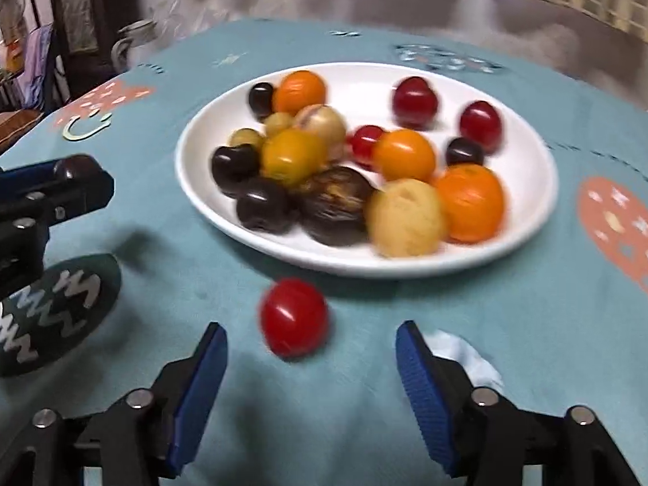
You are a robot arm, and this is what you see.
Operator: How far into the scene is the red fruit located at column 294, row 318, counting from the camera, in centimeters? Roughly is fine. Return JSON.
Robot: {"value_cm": 14}
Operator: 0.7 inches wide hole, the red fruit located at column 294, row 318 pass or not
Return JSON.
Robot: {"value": false}
